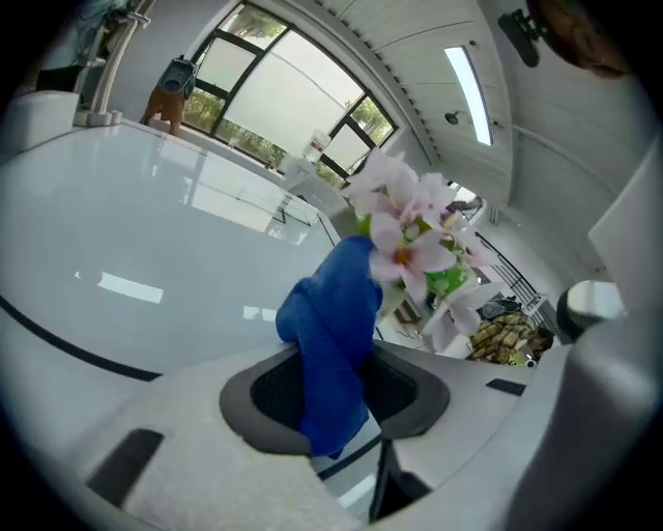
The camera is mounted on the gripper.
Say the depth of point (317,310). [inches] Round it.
3
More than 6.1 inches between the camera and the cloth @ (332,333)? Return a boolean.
false
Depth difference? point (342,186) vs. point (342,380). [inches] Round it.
112
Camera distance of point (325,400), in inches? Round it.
3
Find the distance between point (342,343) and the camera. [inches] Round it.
3
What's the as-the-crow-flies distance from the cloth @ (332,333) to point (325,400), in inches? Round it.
2
